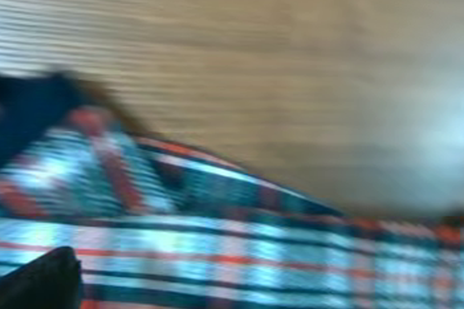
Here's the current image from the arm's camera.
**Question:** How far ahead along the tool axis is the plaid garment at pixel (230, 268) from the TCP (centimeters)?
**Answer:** 7.1 cm in the pointing direction.

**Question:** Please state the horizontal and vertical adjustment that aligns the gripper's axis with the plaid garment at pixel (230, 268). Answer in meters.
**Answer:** Move 0.027 m left and 0.073 m down.

